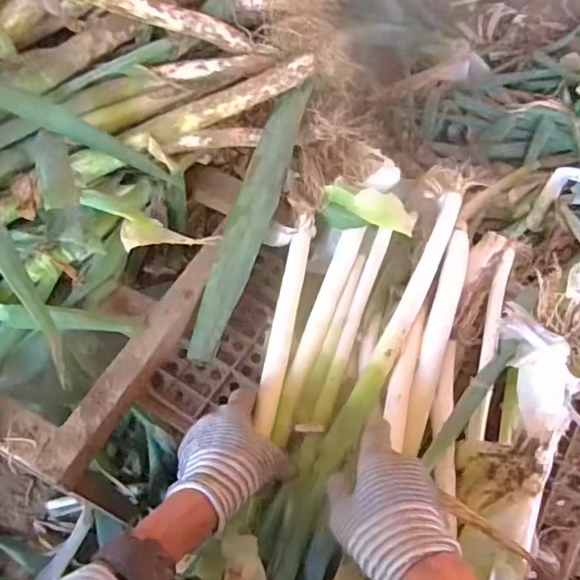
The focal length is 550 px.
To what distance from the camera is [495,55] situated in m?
1.243

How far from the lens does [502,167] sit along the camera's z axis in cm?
107.9

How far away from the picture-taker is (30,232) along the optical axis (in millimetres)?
505

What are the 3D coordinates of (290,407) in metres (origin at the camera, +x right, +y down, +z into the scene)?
(0.002, 0.115, 0.524)

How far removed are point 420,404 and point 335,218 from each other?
8.42 inches

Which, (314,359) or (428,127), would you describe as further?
(428,127)

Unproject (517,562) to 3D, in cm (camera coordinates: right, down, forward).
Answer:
(19.7, 23.6, 45.1)

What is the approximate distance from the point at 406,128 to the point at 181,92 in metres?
0.598

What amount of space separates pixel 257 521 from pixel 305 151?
394 millimetres

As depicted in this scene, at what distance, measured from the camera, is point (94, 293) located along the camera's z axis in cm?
52.9

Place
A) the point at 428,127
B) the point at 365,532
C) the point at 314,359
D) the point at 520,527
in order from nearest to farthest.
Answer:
1. the point at 365,532
2. the point at 520,527
3. the point at 314,359
4. the point at 428,127

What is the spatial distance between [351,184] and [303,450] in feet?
0.929

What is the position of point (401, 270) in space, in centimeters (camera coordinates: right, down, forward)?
(12.7, -2.0, 61.5)

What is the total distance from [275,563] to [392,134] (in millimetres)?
871

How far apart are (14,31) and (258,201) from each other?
27.0 centimetres

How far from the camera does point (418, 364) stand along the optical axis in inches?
21.65

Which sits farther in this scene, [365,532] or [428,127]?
[428,127]

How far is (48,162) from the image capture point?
471 millimetres

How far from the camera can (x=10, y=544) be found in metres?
0.730

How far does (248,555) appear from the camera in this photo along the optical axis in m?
0.424

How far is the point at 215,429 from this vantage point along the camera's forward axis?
441mm

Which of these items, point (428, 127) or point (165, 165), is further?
point (428, 127)

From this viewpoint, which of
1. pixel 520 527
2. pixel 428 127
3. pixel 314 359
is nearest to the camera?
pixel 520 527
